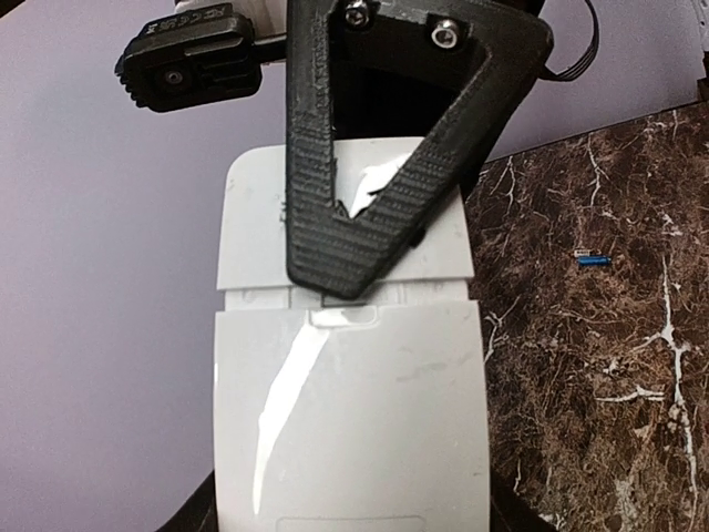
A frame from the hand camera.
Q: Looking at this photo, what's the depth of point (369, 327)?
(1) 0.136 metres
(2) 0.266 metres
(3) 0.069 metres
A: (3)
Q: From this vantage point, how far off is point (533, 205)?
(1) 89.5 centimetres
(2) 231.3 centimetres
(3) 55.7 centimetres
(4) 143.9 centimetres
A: (3)
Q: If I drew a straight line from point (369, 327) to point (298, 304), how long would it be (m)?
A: 0.014 metres
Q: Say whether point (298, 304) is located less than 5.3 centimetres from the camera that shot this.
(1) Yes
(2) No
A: (2)
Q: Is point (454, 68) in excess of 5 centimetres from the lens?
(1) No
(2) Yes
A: (2)
